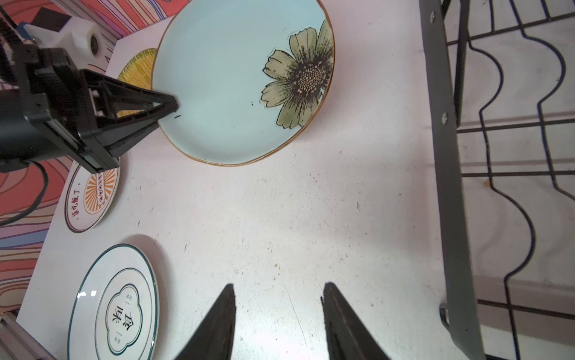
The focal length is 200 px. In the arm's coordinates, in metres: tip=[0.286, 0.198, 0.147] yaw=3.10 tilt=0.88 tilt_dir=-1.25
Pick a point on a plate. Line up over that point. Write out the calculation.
Plate: at (244, 61)
Where the gripper would land: (332, 275)
Offset right in the picture ≈ -0.061 m
Offset up in the picture ≈ 0.199 m
Picture right, in the arm's axes = (cos(yaw), sin(yaw)) = (cos(3.10), sin(3.10)) = (-0.999, 0.042)
Picture up, in the arm's axes = (-sin(yaw), cos(yaw)) = (-0.042, -0.999)
Move = offset right × picture right + offset up × picture up = -0.061 × (-0.999, 0.042) + 0.199 × (-0.042, -0.999) = (0.053, -0.201) m
Goal = tip + move = (0.286, 0.198) + (0.053, -0.201) = (0.339, -0.003) m
Distance to move = √(0.053² + (-0.201)²) = 0.208 m
Lined up already (within 0.02 m)? 0.208 ≥ 0.02, so no
